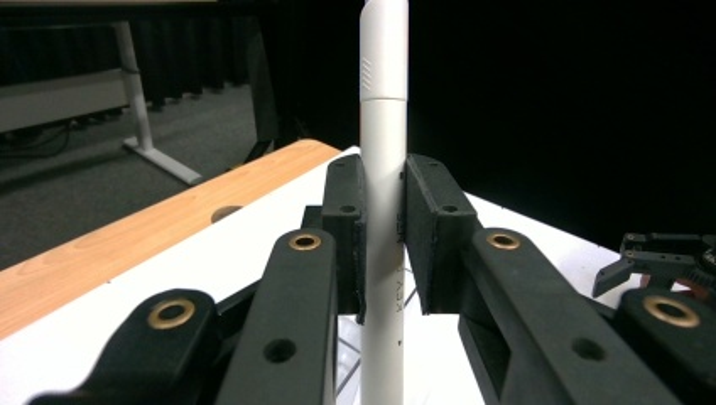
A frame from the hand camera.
<question>Which is nearer to the camera, would you say: the point at [49, 48] or the pen at [382, 169]?</question>
<answer>Measured from the camera, the closer of the point at [49, 48] and the pen at [382, 169] is the pen at [382, 169].</answer>
<question>Need to know how much deeper the point at [178, 112] is than the point at [32, 80]. Answer in feet.</question>
<answer>Along the depth axis, the point at [178, 112] lies beyond the point at [32, 80] by 2.0 ft.</answer>
<question>Need to know if the point at [380, 61] is further from the camera than the point at [142, 174]. Return a boolean.</question>
<answer>false</answer>
